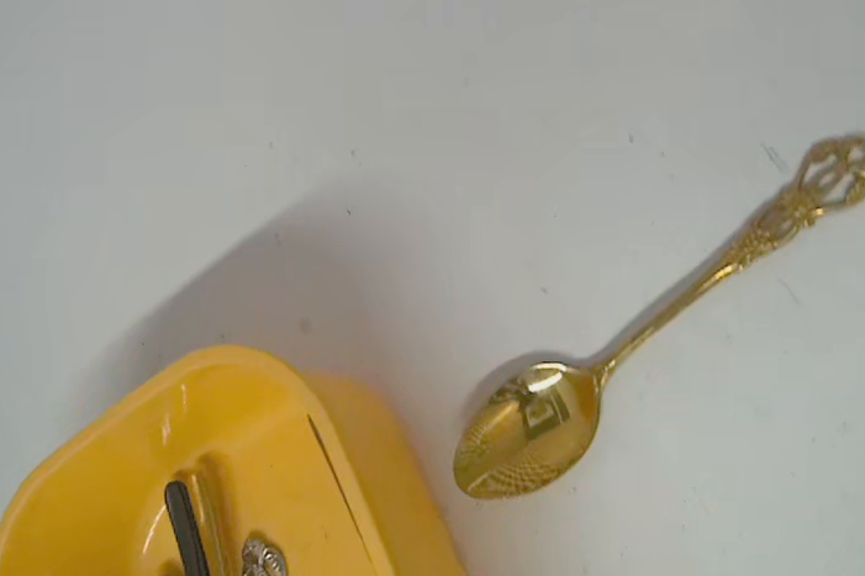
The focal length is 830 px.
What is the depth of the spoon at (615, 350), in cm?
26.2
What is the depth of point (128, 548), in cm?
34.4
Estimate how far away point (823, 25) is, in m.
0.270
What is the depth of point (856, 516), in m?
0.244
